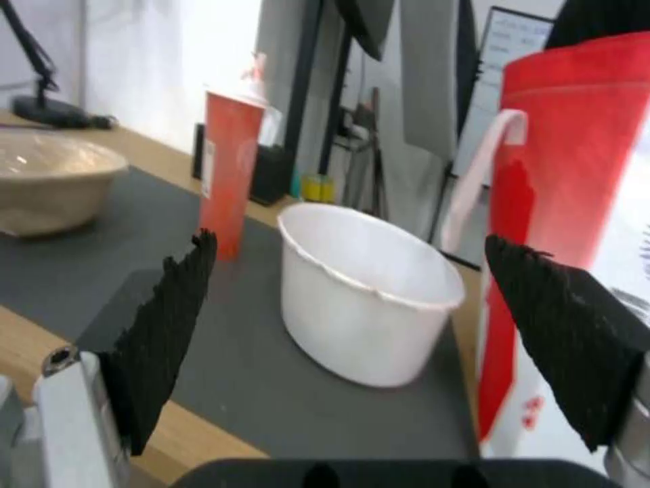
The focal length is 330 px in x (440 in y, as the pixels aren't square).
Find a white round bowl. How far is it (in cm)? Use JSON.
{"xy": [365, 299], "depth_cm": 31.0}
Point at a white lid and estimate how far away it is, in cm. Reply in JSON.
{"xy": [245, 91], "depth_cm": 42.0}
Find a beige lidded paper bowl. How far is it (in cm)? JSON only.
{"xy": [51, 179], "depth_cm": 36.1}
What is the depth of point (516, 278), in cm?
11.0
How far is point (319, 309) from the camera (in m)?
0.33
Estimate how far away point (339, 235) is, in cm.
50.2
